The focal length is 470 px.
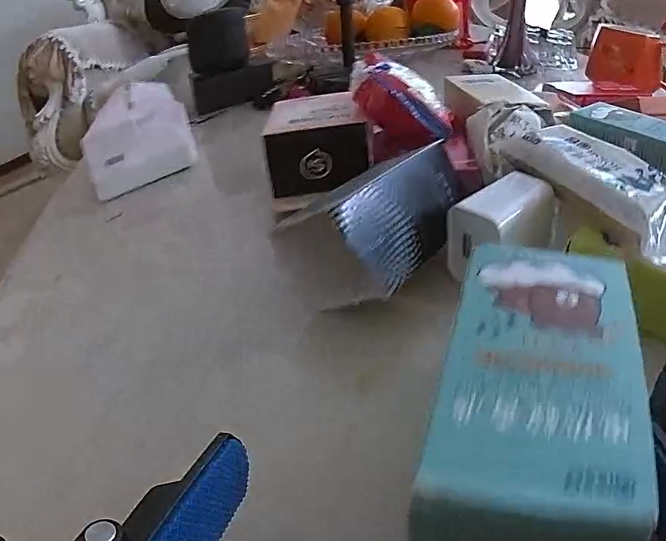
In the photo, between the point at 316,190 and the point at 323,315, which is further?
the point at 316,190

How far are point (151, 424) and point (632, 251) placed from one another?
0.186 meters

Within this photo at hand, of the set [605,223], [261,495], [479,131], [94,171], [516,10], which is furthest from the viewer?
[516,10]

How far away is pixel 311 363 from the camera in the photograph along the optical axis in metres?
0.172

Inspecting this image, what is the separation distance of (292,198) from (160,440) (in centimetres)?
16.6

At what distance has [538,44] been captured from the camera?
553mm

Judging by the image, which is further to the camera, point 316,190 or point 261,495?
point 316,190

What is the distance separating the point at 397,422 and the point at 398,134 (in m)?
0.166

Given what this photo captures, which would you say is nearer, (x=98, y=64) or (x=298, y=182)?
(x=298, y=182)

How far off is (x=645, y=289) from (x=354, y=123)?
0.585 feet

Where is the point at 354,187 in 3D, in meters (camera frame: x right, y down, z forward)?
(0.008, -0.031, 0.171)

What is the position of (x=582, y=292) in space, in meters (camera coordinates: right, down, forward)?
(0.064, 0.005, 0.107)

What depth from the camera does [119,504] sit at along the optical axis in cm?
13.2

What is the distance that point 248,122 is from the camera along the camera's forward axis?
0.456m

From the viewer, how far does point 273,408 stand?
0.157 metres

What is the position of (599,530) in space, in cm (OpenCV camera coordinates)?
(4.5, 4.6, 6.1)

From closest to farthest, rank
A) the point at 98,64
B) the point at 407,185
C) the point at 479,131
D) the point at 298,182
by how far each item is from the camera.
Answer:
the point at 407,185
the point at 479,131
the point at 298,182
the point at 98,64

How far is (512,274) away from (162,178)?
12.73 inches

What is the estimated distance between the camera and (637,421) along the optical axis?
7.4cm

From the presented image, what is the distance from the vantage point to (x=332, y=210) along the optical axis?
0.521ft

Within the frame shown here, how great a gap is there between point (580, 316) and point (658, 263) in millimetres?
58

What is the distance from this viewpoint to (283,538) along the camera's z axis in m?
0.116

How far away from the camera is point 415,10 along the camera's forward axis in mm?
595
